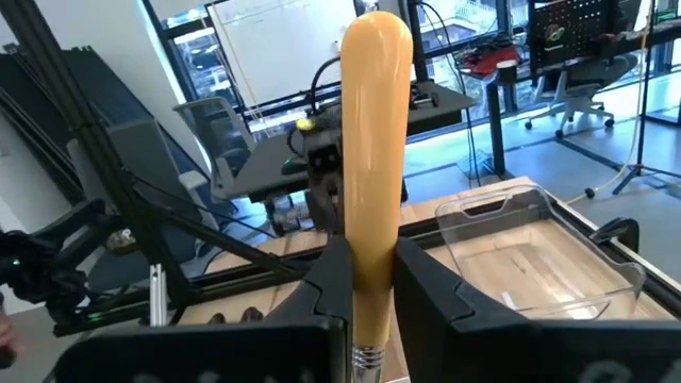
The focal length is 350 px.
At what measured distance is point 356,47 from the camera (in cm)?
8.2

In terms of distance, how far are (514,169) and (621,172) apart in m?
0.674

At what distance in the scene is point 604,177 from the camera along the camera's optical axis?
2.282m

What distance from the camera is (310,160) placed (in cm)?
45.1

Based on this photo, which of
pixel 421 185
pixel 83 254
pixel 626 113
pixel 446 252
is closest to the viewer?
pixel 446 252

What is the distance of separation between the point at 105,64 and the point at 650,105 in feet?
15.441

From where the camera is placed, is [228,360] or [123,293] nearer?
[228,360]

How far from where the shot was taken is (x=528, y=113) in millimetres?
3428

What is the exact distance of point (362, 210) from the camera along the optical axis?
0.305 feet

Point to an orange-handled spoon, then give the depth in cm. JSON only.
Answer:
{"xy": [375, 127], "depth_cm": 8.6}

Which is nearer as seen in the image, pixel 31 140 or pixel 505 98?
pixel 31 140

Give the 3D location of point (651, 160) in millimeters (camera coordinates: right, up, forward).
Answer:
(2078, 211, 2329)

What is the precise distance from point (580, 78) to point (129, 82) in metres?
3.812

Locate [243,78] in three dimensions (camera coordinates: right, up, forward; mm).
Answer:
(-903, 981, 2983)

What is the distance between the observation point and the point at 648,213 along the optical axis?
6.132ft

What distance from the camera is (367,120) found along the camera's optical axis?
8.6 centimetres

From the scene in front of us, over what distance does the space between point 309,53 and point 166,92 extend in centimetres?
133.9

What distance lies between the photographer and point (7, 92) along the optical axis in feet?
7.072
